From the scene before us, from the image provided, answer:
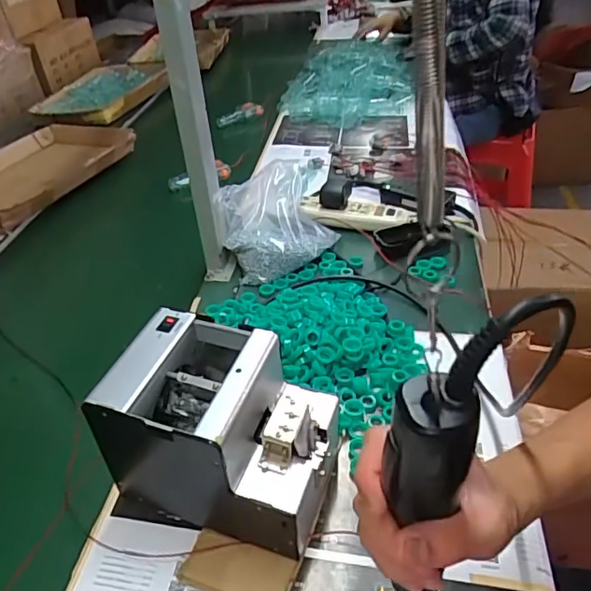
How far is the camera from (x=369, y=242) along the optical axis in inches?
33.83

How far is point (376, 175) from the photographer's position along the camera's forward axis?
1037mm

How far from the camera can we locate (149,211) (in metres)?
1.08

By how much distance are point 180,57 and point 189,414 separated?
0.41 meters

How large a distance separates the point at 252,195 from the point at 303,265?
0.13m

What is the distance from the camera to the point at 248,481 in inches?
18.46

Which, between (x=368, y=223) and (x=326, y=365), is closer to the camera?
(x=326, y=365)

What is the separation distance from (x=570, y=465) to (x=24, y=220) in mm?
948

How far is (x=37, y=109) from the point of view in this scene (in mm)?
1416

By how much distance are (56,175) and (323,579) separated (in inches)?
40.44

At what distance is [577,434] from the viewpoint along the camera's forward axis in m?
0.41

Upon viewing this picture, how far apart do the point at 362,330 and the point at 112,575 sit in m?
0.37

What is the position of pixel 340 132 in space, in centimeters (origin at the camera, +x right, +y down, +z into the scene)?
(10.2, -37.8, 123.7)

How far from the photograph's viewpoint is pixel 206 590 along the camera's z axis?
45.5 centimetres

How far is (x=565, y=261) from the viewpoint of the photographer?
1356mm

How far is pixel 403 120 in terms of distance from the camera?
49.78 inches

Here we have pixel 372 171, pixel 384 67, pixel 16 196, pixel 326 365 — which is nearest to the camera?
pixel 326 365

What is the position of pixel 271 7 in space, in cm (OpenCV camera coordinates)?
(-9.3, -108.4, 199.2)

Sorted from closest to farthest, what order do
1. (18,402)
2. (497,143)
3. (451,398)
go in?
(451,398), (18,402), (497,143)

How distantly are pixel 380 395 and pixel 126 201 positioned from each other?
0.72 m

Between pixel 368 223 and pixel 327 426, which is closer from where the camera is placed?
pixel 327 426

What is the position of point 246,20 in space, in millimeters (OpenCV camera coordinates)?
(-186, -1048, 2012)

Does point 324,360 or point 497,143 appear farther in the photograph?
point 497,143
